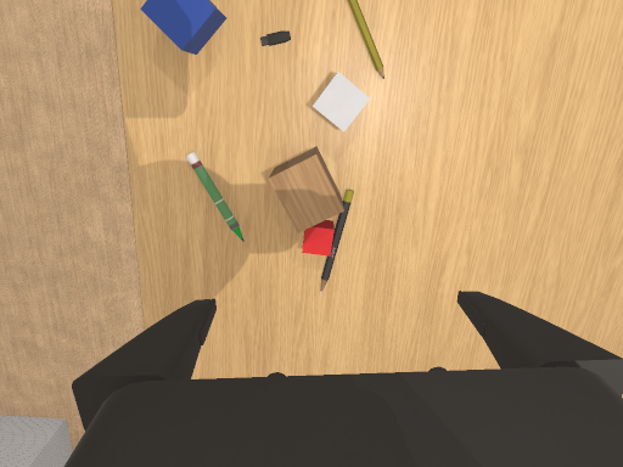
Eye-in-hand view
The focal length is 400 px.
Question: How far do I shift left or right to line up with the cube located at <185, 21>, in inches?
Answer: Just about 4.4 inches to the left.

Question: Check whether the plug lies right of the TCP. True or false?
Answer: false

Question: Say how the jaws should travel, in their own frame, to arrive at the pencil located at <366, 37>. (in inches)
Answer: Go 2.0 inches to the right, 4.3 inches up and 12.2 inches forward.

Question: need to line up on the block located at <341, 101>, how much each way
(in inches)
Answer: Adjust 1.0 inches to the right and 2.0 inches up.

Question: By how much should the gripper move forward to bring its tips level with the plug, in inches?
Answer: 12.3 inches in the pointing direction.

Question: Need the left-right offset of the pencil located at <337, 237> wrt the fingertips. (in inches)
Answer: Probably 1.1 inches to the right.

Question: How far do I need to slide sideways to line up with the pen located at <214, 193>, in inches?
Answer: That's 4.2 inches to the left.

